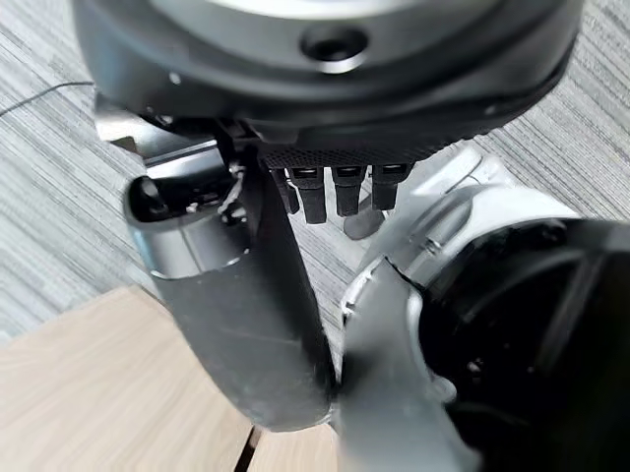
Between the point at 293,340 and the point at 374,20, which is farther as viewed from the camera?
the point at 293,340

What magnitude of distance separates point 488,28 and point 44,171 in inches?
35.41

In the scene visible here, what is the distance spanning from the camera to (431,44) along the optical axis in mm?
42

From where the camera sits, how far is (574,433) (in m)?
0.067

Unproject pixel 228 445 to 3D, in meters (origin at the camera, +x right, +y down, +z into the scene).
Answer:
(-0.153, 0.360, 0.527)

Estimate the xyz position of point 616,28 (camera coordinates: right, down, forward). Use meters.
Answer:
(0.496, -0.356, 0.468)

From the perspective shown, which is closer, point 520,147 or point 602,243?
point 602,243

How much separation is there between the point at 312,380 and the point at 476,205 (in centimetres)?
10.7

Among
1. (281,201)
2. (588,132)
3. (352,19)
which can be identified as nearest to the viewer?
(352,19)

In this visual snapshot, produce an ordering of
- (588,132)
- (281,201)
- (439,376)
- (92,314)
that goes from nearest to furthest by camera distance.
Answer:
(281,201) < (439,376) < (588,132) < (92,314)

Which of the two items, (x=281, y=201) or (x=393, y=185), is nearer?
(x=281, y=201)

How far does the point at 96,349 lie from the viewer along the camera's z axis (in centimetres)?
56.9

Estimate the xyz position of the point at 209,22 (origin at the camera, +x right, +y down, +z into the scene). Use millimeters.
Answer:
(-14, -29, 38)

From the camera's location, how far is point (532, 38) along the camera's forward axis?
0.042 metres

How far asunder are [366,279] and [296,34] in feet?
0.376

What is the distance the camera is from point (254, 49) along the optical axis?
4.1cm

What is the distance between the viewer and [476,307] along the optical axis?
98 mm

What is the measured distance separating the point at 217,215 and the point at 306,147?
0.081 feet

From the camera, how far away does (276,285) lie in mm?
63

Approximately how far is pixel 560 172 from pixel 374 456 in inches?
24.79

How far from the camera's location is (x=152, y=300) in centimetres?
72.8

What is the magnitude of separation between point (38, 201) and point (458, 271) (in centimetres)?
90.9

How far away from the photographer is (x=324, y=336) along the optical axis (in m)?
0.086
